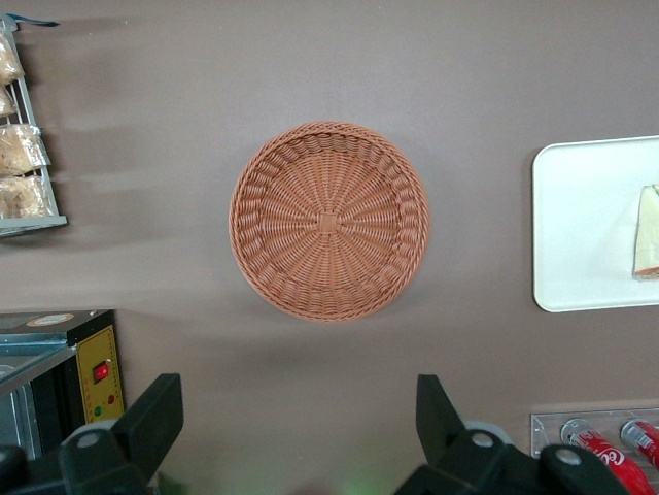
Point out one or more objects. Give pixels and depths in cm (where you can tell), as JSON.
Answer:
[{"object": "basket", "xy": [327, 221], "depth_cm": 62.6}, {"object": "sandwich", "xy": [648, 232]}]

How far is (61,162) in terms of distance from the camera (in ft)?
2.091

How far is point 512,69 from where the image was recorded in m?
0.601

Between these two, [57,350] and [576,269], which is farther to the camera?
[576,269]

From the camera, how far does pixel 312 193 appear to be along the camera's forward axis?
62.1 cm

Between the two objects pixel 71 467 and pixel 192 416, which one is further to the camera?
pixel 192 416

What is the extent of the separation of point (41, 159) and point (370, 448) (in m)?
0.707

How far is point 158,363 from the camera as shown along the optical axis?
2.227 feet

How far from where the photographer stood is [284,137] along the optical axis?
0.568 meters

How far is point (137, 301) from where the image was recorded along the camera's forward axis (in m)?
0.665

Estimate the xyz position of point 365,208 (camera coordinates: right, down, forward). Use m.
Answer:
(0.051, -0.068, 0.620)

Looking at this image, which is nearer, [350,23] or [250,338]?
[350,23]

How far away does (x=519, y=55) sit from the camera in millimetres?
598

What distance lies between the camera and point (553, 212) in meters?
0.627

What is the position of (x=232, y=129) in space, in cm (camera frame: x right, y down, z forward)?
(-15.7, -19.3, 62.3)

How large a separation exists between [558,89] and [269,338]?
600 millimetres

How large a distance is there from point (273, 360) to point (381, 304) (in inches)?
8.46

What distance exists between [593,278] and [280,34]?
2.048ft
